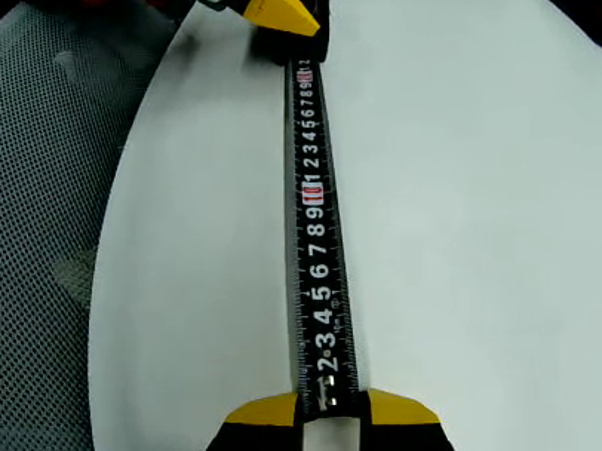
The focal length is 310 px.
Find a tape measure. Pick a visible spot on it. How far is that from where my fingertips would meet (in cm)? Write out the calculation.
Where the fingertips would meet: pixel (343, 380), depth ≈ 12.5 cm
Tape measure: pixel (326, 377), depth ≈ 10.9 cm
Ahead = object depth - fingertip depth = 10.9 - 12.5 = -1.6 cm
Right of the fingertips ≈ -0.7 cm
Down from the fingertips ≈ -0.9 cm
Total distance = sqrt(ahead^2 + right^2 + down^2) = sqrt((-1.6)^2 + (-0.7)^2 + (-0.9)^2) = 2.0 cm
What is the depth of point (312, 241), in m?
0.135
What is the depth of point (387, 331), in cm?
13.7
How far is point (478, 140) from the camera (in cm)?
18.1
